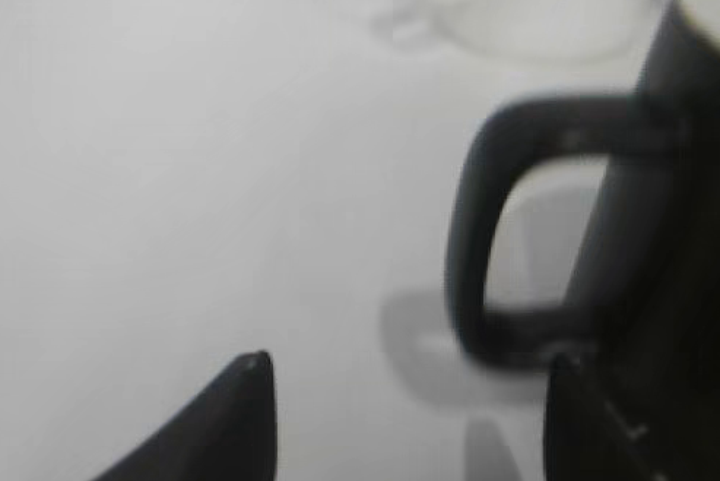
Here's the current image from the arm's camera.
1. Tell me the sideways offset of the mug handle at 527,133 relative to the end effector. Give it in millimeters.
18 to the right
